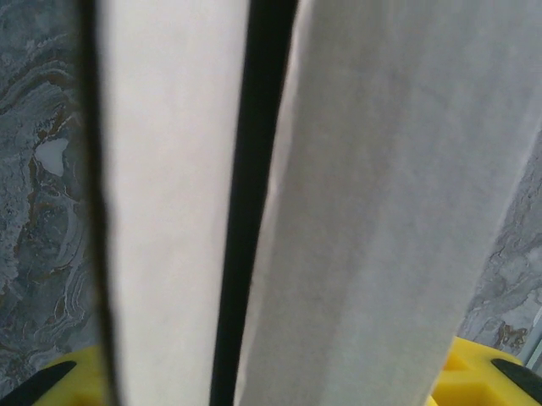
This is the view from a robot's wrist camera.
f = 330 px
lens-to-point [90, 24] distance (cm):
16.8
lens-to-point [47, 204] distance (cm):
19.0
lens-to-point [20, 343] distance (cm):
21.2
